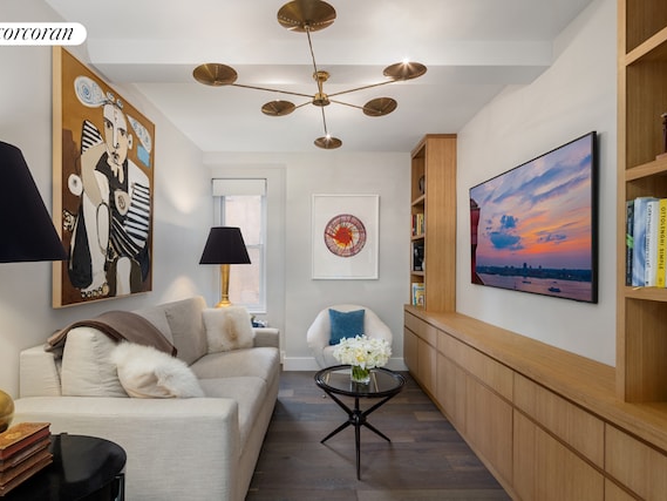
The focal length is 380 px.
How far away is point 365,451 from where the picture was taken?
8.53 ft

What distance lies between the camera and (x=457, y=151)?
395 cm

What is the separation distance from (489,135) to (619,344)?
2247 millimetres

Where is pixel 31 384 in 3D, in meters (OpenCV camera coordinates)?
(-1.40, 0.62, 1.76)

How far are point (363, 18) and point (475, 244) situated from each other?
2.04 meters

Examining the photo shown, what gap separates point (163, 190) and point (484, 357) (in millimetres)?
2956

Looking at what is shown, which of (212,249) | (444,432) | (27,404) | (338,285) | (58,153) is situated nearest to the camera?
(27,404)

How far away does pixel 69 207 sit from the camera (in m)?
2.05

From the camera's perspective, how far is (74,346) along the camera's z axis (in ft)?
5.75

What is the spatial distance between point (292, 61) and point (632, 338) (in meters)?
2.22

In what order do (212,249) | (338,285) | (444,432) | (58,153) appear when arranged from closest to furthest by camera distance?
(58,153) < (444,432) < (212,249) < (338,285)

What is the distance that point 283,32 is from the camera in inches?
88.2

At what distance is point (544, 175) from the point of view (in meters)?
2.29

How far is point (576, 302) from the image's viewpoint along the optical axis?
205 centimetres

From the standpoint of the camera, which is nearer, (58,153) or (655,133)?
(655,133)

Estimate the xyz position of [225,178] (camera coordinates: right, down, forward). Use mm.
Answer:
(-1365, -905, 4807)

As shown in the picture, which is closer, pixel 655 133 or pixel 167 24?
pixel 655 133

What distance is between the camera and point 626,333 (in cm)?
133

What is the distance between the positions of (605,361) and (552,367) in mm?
286

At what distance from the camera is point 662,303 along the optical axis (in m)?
1.34

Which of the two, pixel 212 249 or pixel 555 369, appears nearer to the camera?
pixel 555 369

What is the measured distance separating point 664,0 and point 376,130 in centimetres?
267

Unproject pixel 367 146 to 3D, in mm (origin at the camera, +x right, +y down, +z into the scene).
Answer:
(400, -1225, 4453)
